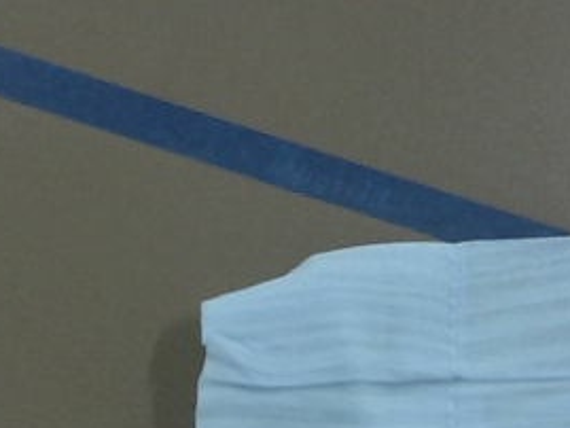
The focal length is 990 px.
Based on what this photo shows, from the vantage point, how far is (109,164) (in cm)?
18.5

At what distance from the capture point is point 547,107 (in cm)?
20.6

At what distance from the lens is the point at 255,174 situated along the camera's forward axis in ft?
0.623

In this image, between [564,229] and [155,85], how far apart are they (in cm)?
8.5

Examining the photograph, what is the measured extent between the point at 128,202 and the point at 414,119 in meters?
0.059

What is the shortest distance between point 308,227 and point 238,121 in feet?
0.082

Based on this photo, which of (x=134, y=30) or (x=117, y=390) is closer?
(x=117, y=390)

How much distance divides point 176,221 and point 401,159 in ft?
0.152

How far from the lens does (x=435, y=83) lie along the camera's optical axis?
0.665 feet

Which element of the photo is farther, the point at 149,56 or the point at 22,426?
the point at 149,56

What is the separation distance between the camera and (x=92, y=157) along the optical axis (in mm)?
185

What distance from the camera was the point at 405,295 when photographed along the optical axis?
18.2 centimetres

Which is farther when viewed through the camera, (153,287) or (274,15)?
(274,15)

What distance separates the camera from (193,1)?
0.198 m

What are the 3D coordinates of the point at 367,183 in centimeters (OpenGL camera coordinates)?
(1.6, 0.6, -19.4)

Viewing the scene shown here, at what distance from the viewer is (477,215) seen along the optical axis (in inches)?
7.71

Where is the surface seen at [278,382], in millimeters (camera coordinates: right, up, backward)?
(-1, -30, -174)

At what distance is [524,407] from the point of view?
0.182 metres

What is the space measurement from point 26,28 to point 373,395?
96 mm

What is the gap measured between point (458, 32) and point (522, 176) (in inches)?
1.29

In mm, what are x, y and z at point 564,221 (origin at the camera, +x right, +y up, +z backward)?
(55, -2, -199)
